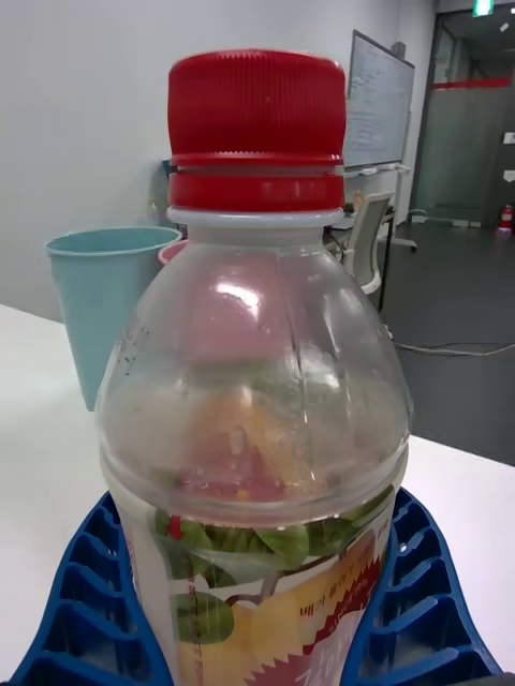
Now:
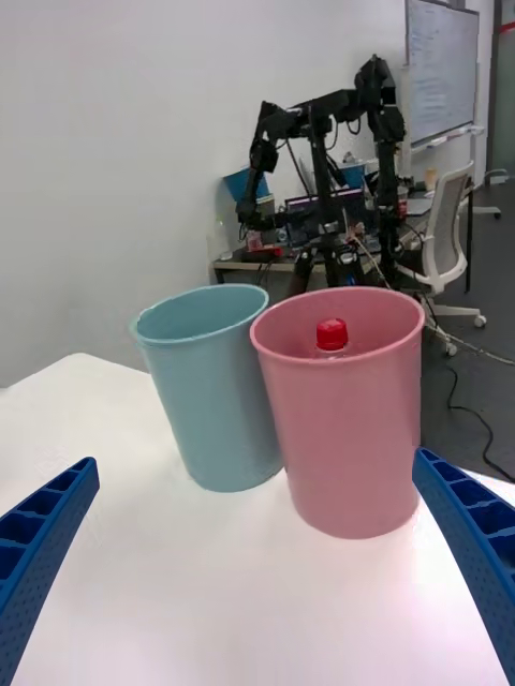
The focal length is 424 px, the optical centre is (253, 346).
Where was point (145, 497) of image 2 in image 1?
[34, 422]
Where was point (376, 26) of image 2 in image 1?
[324, 54]
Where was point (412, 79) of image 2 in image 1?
[351, 110]
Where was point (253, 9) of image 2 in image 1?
[211, 6]
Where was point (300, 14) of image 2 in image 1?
[256, 24]
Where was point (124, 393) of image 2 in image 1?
[28, 337]
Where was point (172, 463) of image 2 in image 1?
[67, 396]
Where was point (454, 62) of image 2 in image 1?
[389, 104]
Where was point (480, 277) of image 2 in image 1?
[392, 299]
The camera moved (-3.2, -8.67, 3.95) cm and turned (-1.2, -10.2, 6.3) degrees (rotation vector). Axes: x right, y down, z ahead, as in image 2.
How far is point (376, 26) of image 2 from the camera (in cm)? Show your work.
Same point in image 1: (324, 54)
Lens distortion: too large to triangulate
Depth ≈ 289.3 cm
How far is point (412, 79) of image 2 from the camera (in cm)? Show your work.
Same point in image 1: (351, 110)
Lens distortion: too large to triangulate
Depth ≈ 284.7 cm
